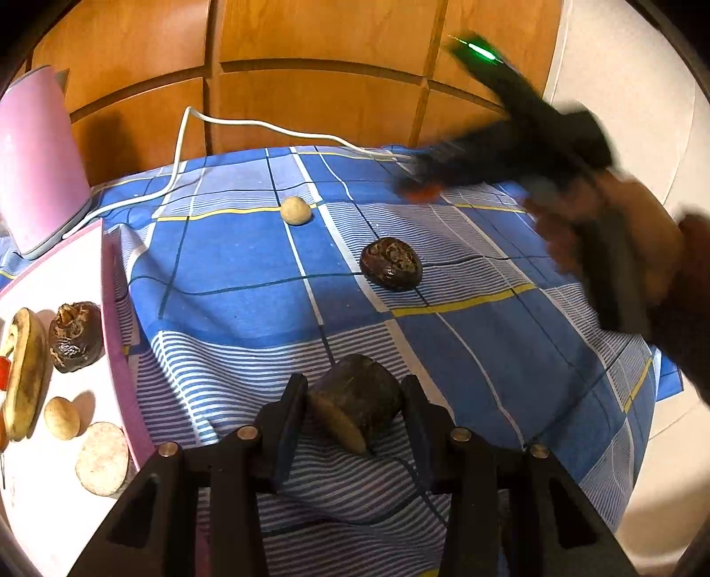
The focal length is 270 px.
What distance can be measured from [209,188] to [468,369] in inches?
12.36

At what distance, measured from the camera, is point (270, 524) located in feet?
0.262

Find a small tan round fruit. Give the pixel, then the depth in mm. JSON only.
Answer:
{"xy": [295, 210], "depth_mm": 220}

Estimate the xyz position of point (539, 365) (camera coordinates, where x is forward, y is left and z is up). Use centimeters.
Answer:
(15.9, -13.3, -4.0)

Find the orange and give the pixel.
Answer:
(421, 191)

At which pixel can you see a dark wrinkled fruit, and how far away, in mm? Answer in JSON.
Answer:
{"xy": [391, 264], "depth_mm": 180}

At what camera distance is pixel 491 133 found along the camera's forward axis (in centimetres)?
10.4

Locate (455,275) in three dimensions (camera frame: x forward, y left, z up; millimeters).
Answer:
(214, -85, 28)

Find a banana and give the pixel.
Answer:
[26,377]

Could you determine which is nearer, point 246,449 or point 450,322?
point 246,449

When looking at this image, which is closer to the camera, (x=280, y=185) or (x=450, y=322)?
(x=450, y=322)

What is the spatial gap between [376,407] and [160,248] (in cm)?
20.8

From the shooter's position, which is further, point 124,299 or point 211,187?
point 211,187

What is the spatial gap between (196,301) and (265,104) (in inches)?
14.78

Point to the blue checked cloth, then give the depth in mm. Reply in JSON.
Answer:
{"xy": [230, 266], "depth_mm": 183}

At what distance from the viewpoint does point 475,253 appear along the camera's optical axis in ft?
0.805

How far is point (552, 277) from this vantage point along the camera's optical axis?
0.248 meters

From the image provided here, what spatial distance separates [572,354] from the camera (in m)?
0.168

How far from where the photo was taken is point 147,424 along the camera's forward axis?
0.095 metres

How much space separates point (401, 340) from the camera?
0.524 feet

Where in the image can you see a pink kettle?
(35,164)

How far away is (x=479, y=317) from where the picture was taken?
0.603ft

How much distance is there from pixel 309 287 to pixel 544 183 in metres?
0.161
